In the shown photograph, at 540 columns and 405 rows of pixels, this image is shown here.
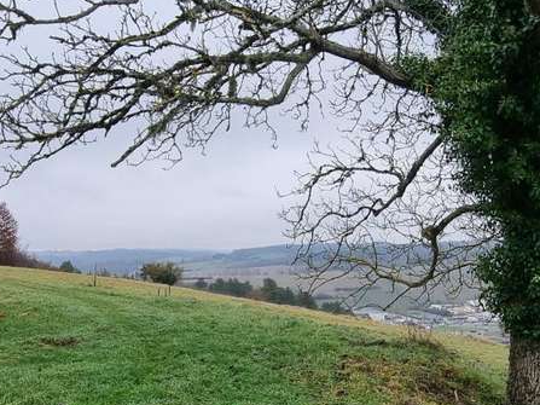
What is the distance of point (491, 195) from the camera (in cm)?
809

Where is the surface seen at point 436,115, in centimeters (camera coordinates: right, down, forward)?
(256, -133, 859)

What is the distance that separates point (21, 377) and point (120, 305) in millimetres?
12006

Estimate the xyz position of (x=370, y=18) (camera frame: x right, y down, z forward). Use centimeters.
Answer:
(144, -263, 804)

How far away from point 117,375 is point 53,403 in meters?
1.63

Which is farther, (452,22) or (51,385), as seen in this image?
(452,22)

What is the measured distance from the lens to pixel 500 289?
811 cm

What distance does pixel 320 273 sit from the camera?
8.69 metres

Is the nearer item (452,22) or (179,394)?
(179,394)

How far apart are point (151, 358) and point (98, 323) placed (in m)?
5.27

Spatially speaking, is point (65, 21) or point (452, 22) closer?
point (65, 21)

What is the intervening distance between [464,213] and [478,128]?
163 centimetres

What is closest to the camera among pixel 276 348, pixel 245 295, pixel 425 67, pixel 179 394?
pixel 179 394

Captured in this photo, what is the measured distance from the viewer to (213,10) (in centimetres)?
717

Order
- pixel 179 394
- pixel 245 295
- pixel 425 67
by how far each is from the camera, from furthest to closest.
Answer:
1. pixel 245 295
2. pixel 425 67
3. pixel 179 394

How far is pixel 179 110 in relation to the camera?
7416 mm

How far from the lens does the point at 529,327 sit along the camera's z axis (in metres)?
7.71

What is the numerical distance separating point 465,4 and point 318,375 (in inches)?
230

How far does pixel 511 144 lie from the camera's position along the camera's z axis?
7.64m

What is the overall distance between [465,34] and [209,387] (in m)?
5.93

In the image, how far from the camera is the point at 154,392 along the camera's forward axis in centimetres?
697

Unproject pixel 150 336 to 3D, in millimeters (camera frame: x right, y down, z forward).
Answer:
(-2588, 2909, 11922)

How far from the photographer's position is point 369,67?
8.57 metres
